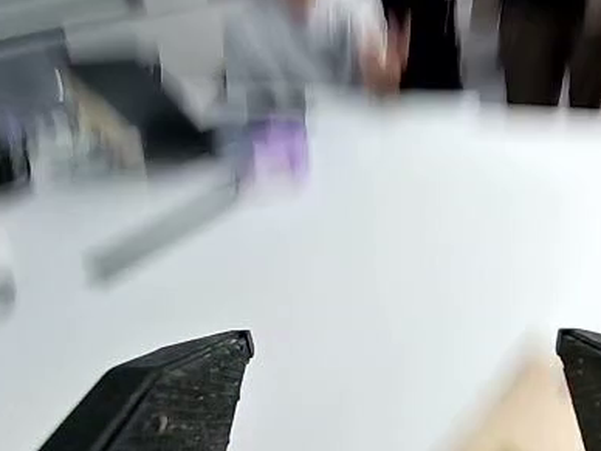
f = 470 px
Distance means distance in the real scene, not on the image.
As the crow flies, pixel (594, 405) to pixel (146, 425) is 2.9 in.
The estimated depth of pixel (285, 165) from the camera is 29.3 in.
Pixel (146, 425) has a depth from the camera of 2.6 in.
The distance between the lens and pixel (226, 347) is 3.7 in.
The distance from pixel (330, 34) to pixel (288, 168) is 16.6 in.
